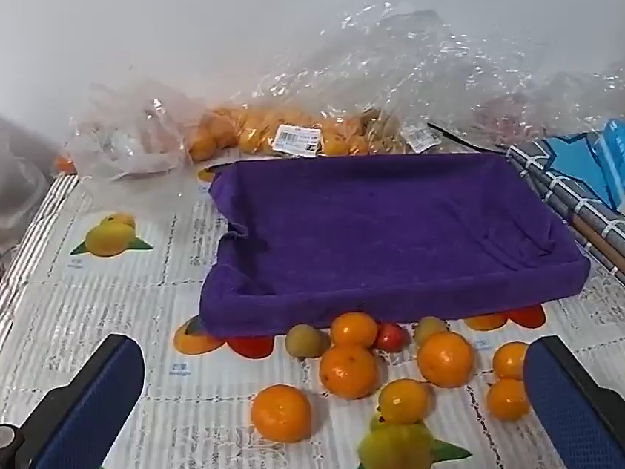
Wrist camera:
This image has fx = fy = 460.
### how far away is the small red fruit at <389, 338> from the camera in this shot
It's 344 mm away.

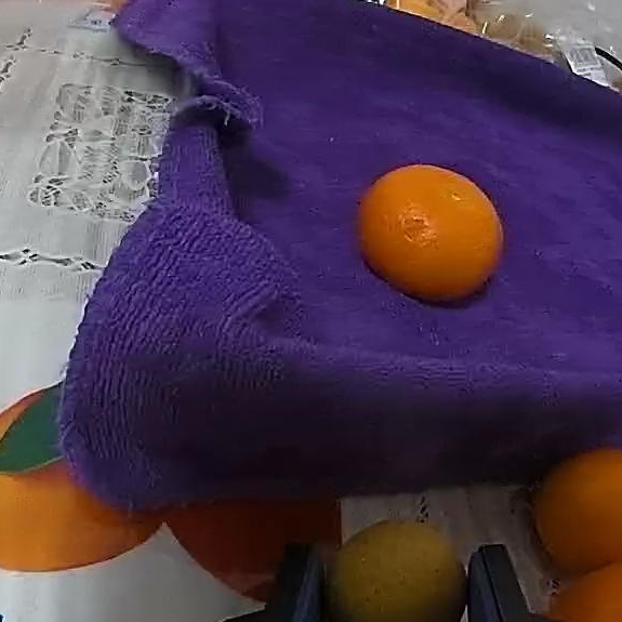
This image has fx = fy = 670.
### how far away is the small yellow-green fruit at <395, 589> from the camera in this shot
It's 112 mm away.

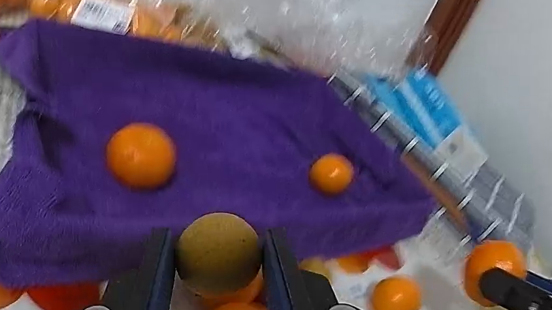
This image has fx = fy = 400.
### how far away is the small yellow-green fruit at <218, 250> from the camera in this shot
It's 115 mm away.

